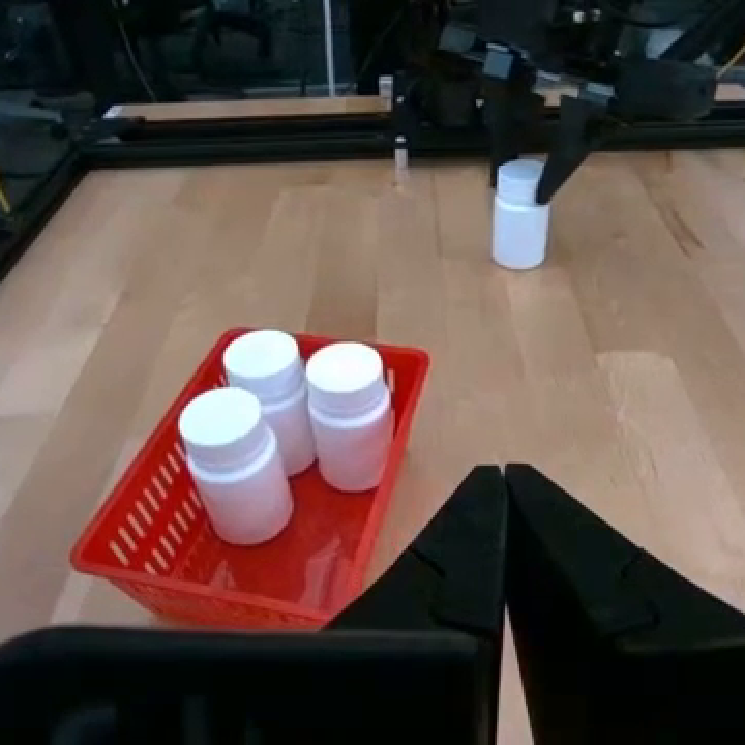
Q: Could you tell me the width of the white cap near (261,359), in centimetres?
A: roughly 3 centimetres
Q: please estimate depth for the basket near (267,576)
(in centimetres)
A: The basket near (267,576) sits about 32 centimetres away.
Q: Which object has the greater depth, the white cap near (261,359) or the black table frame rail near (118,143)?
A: The black table frame rail is further.
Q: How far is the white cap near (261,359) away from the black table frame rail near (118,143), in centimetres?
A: Estimated: 47 centimetres.
